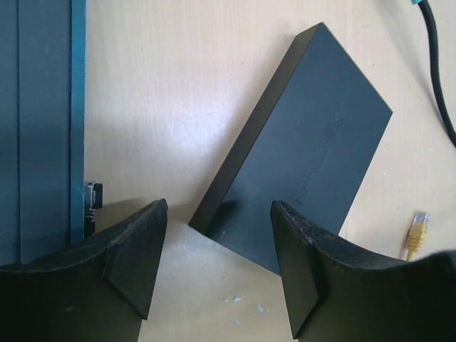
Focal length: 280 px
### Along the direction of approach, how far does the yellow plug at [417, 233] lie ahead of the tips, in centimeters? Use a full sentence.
The axial distance from the jaws to the yellow plug at [417, 233] is 5.0 centimeters.

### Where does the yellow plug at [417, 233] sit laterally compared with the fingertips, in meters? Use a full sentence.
Relative to the jaws, the side-to-side position of the yellow plug at [417, 233] is 0.198 meters right.

